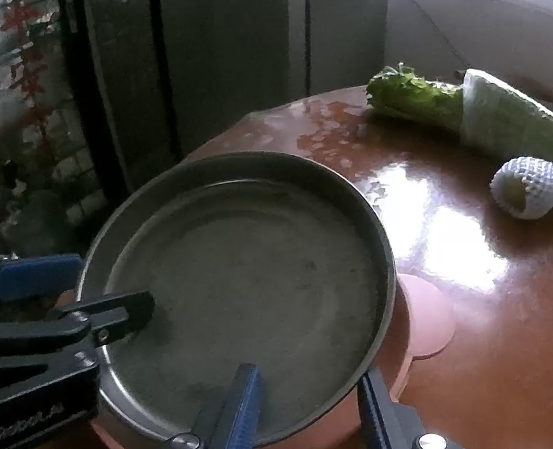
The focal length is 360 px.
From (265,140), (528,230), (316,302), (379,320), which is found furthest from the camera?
(265,140)

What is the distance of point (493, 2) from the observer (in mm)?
910

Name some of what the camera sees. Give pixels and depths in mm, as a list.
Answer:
- round table [521, 325]: 170 mm
- pink plate [425, 318]: 146 mm

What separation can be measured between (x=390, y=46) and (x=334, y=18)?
0.437 metres

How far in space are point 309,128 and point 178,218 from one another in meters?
0.268

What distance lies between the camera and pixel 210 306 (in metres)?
0.152

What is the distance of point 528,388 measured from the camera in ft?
0.453

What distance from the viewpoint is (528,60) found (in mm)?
934

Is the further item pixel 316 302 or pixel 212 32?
pixel 212 32

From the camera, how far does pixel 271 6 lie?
738mm

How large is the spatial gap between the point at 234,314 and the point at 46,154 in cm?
157.9

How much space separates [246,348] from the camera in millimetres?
137

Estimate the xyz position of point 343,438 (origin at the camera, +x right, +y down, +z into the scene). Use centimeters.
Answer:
(2.2, 7.4, 10.7)

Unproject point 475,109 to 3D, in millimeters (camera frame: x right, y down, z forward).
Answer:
(200, -127, 319)

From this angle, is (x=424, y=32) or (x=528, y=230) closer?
(x=528, y=230)

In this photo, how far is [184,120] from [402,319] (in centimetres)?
110.7

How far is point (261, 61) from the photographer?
0.840m

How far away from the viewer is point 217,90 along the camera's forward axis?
0.972 metres
